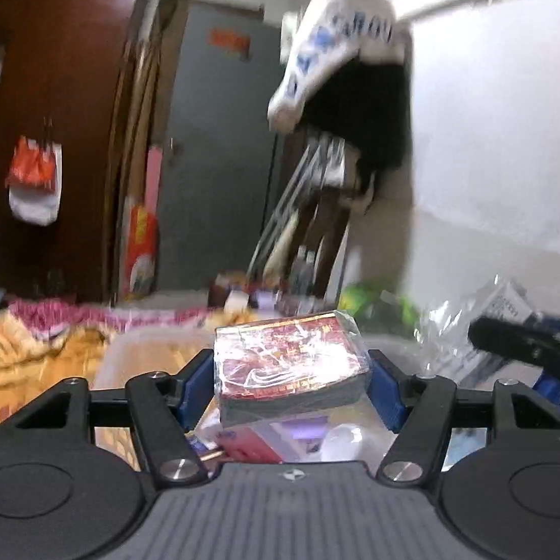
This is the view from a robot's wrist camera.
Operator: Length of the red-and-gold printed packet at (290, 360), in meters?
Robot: 0.055m
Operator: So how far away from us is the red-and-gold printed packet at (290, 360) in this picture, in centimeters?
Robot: 13.3cm
